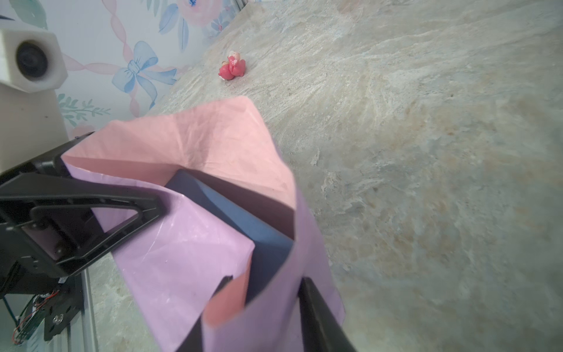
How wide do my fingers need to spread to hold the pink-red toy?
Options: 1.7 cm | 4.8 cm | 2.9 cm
4.8 cm
